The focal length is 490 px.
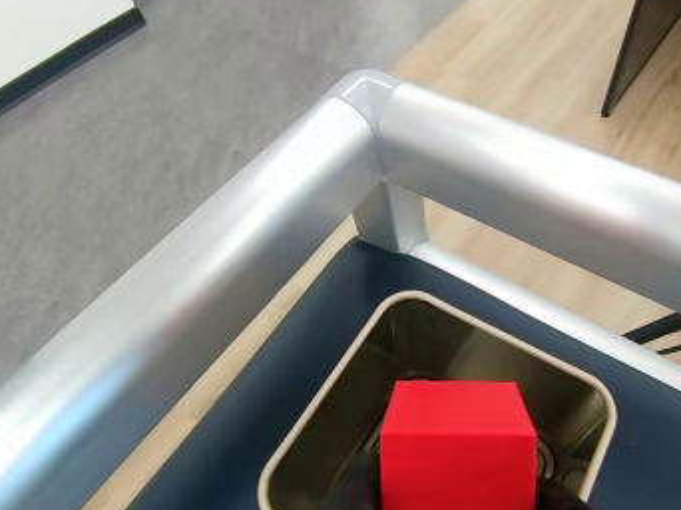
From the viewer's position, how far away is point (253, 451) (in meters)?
0.19

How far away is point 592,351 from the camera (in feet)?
0.59

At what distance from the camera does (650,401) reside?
6.51 inches

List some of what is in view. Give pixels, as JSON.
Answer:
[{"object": "open container", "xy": [329, 427]}, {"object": "red cube", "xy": [456, 479]}, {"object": "silver rail", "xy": [610, 226]}]

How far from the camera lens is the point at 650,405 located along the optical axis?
165 mm

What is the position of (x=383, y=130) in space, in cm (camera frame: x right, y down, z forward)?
(1.6, -4.2, 17.3)

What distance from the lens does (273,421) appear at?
193 millimetres

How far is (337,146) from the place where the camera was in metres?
0.17

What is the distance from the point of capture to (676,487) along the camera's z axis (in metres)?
0.15

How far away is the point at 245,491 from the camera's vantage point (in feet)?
0.60

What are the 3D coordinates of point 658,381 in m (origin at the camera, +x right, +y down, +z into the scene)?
(0.123, 0.049, 0.168)
